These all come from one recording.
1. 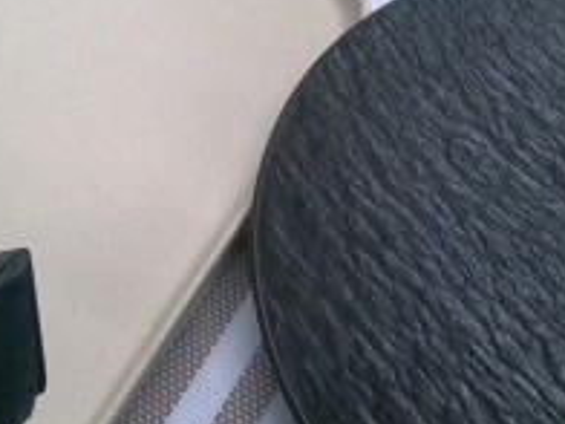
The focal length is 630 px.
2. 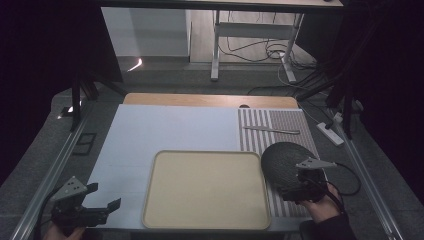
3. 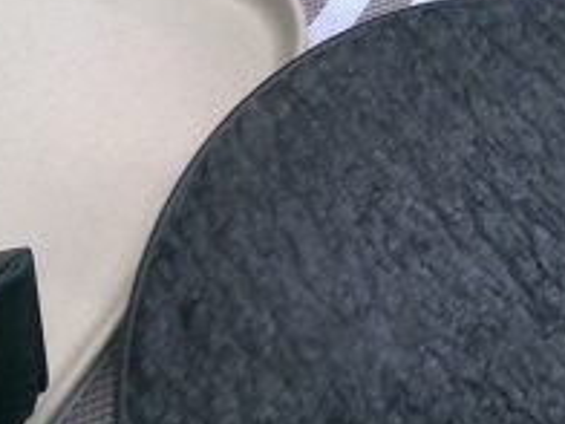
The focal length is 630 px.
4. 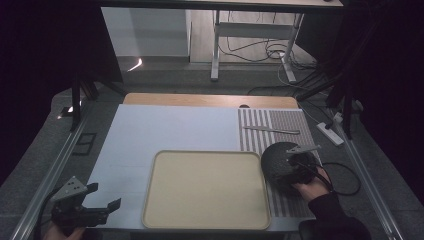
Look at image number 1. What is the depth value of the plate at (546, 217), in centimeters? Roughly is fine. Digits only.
19
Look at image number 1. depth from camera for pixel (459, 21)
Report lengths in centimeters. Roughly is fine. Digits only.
21
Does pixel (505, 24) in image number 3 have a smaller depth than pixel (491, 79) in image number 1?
yes
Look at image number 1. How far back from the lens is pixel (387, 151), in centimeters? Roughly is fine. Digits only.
19
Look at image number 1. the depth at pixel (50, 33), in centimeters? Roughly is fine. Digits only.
24
